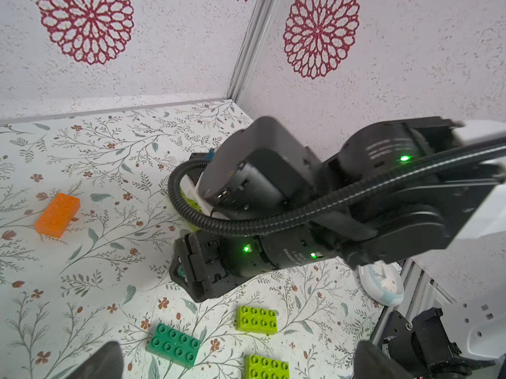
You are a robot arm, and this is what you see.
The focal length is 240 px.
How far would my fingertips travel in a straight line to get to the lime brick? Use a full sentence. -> Measured at the fingertips, my distance to the lime brick is 11.7 inches.
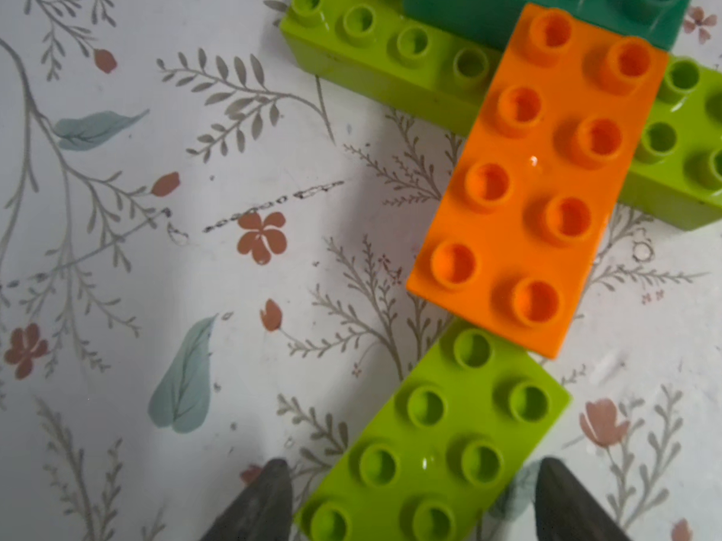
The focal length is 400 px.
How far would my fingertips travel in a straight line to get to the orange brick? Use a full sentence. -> Measured at the fingertips, my distance to the orange brick is 2.8 inches.
